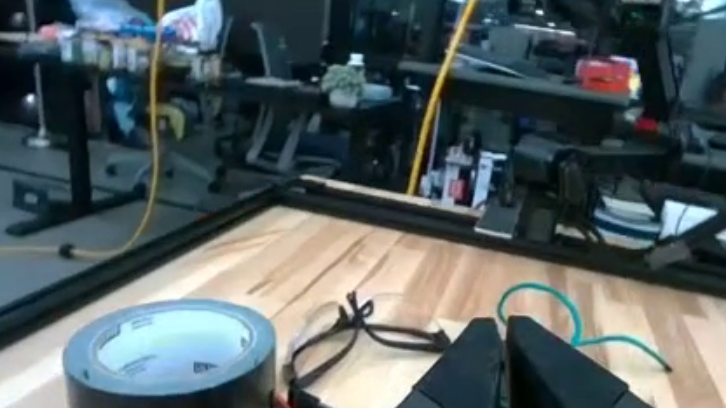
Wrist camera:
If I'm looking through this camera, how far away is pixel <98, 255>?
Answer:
Depth: 254.7 cm.
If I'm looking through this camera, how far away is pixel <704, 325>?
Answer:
Depth: 56.8 cm.
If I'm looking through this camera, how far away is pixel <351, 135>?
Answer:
Depth: 245.5 cm.
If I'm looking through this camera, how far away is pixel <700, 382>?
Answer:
Depth: 45.8 cm.
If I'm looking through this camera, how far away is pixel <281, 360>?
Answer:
Depth: 44.2 cm.
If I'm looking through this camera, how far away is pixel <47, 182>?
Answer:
Depth: 334.8 cm.
